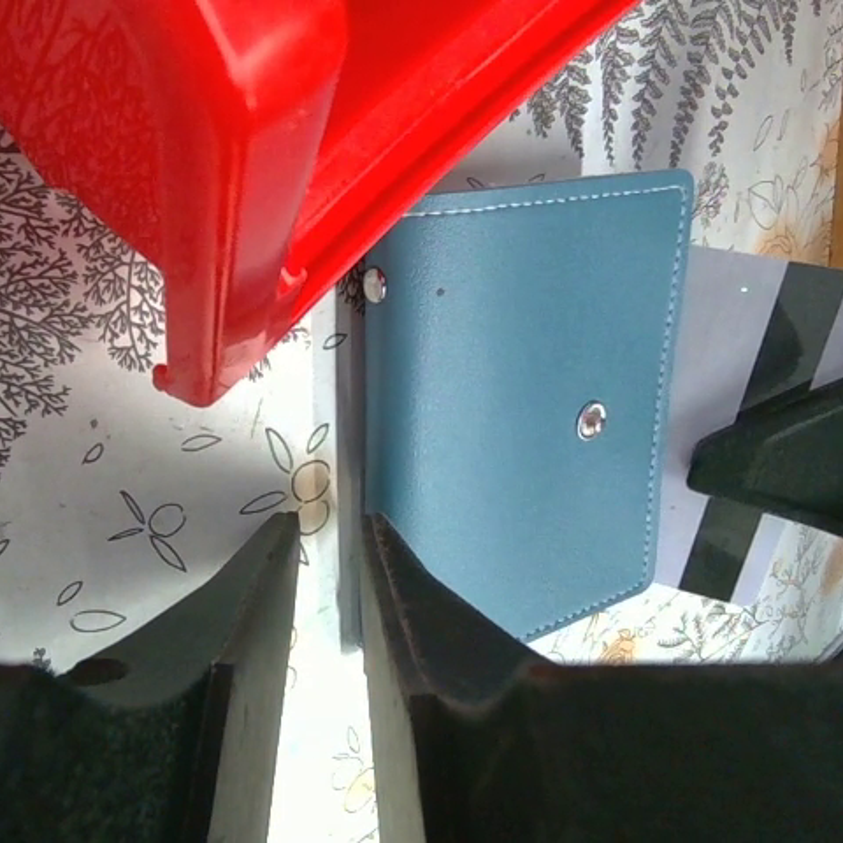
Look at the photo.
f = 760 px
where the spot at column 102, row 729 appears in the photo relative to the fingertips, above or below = below
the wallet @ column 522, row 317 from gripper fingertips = 56 mm
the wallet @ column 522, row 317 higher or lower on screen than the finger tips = higher
